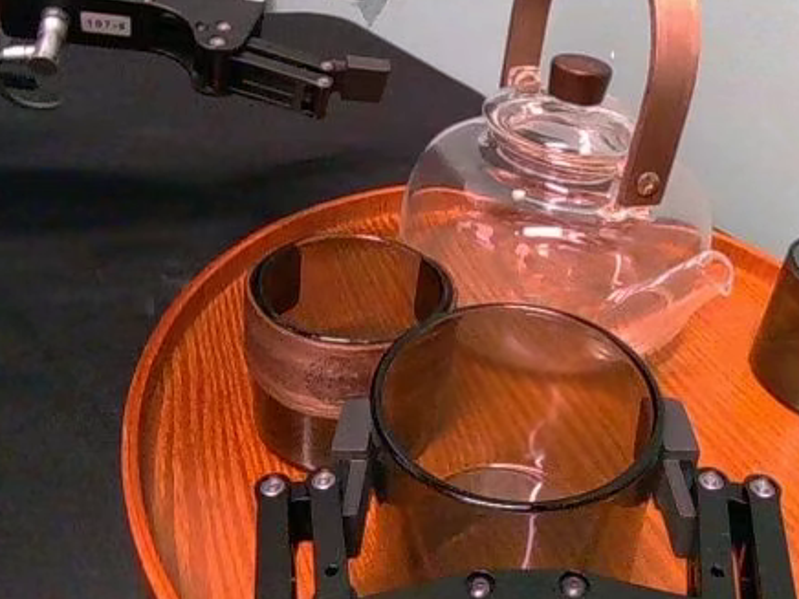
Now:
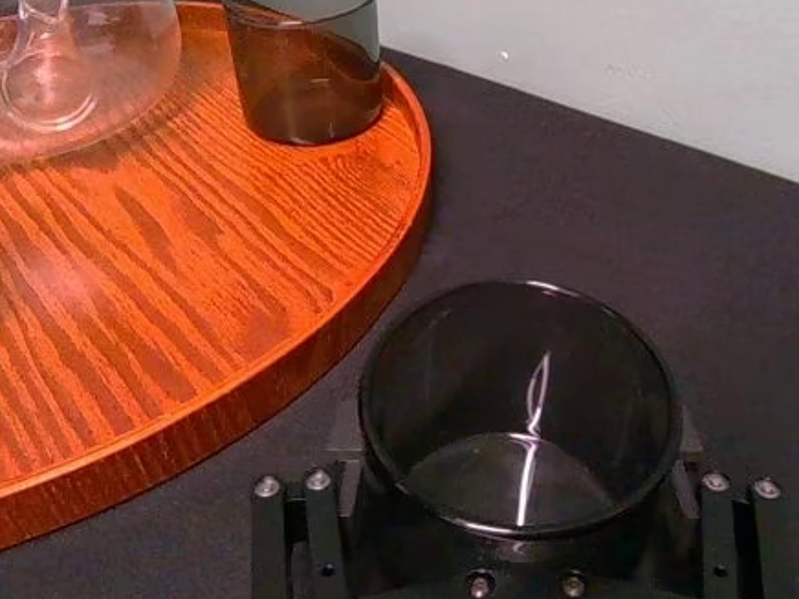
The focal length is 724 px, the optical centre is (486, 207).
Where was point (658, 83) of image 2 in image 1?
out of view
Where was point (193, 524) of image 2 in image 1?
out of view
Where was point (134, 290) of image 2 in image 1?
hidden
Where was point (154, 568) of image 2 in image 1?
out of view
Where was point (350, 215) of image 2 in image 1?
out of view
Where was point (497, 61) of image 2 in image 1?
out of view
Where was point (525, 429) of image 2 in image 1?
out of view
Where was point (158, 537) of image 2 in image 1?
out of view
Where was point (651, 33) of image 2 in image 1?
out of view
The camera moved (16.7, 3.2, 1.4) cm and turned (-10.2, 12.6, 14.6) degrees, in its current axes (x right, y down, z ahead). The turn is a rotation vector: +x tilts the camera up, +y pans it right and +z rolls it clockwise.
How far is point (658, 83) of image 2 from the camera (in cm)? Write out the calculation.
In image 1: out of view, so can't triangulate
Depth ≈ 34.4 cm
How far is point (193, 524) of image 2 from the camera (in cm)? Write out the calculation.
In image 1: out of view, so can't triangulate
Depth ≈ 18.1 cm
